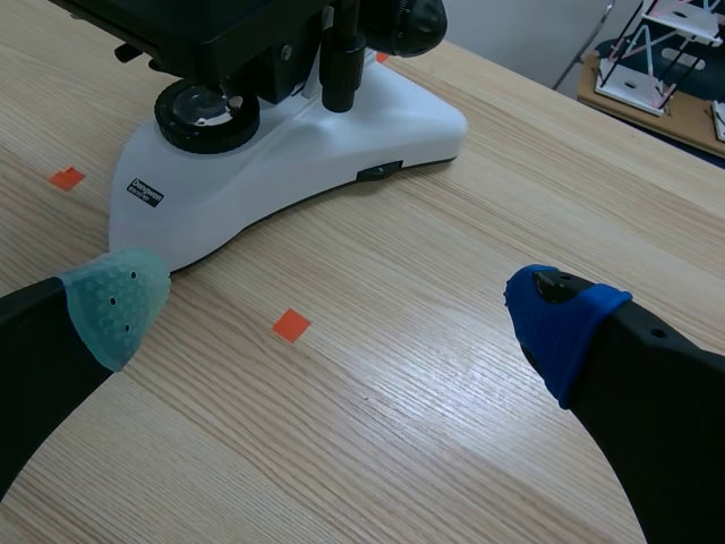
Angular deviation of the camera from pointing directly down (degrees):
31°
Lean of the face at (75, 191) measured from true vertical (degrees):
90°
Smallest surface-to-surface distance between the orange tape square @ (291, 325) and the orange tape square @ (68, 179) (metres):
0.19 meters
